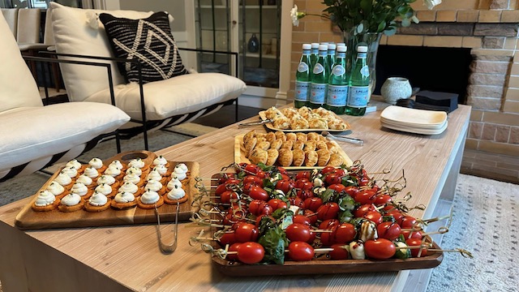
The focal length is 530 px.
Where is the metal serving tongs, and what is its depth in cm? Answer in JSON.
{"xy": [161, 244], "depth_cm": 108.4}
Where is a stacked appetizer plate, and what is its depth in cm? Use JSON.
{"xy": [413, 120], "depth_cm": 178.2}
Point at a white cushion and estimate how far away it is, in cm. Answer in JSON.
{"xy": [174, 94], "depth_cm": 227.9}
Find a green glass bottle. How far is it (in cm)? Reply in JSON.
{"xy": [358, 84], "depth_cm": 184.9}
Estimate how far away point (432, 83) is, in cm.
315.9
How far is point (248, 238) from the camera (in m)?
1.013
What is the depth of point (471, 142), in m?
2.883
